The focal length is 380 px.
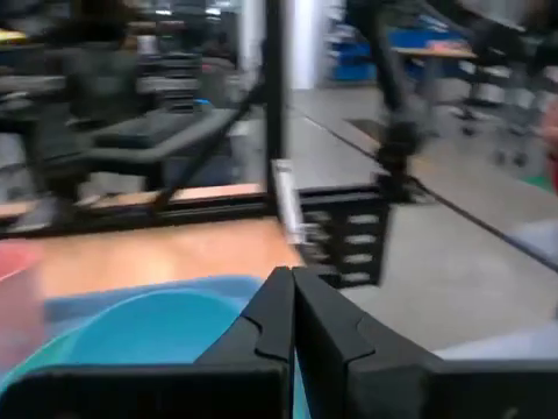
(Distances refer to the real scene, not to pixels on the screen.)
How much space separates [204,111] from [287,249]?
90.6 centimetres

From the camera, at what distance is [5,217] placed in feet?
2.178

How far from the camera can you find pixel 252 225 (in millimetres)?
677

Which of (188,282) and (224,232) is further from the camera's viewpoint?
(224,232)

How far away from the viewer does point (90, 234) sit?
0.634 metres

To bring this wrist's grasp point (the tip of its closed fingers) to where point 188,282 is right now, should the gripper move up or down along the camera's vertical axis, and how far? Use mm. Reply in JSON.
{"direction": "down", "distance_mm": 72}

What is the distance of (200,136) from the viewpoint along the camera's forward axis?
1.073m

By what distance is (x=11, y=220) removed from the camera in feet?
2.118

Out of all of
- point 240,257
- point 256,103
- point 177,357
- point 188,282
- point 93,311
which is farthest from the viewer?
point 256,103

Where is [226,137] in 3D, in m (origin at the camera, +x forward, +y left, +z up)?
(0.642, 0.092, 0.122)

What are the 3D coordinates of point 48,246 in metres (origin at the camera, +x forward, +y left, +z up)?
(0.592, 0.382, -0.061)

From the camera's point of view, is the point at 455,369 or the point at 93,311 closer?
the point at 455,369

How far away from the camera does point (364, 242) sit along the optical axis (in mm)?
795

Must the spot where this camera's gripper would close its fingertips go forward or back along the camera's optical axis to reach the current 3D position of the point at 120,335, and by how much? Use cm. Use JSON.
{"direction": "forward", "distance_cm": 19.9}

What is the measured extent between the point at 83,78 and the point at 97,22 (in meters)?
0.059

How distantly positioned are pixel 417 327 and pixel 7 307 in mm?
1823

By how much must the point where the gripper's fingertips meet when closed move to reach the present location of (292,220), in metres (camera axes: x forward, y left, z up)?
(0.527, -0.019, 0.001)

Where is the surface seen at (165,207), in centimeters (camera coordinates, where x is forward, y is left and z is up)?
(66.5, 20.5, 0.3)

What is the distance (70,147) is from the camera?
0.581 m

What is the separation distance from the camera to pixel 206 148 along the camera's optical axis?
0.640 metres

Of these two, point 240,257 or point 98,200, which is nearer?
point 240,257

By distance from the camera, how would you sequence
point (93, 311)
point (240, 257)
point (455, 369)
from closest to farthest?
1. point (455, 369)
2. point (93, 311)
3. point (240, 257)

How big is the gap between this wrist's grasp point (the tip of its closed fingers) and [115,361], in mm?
256

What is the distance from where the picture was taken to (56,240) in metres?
0.614

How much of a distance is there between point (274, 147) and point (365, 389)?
24.88 inches

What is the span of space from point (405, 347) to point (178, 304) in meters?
0.301

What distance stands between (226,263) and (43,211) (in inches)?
14.40
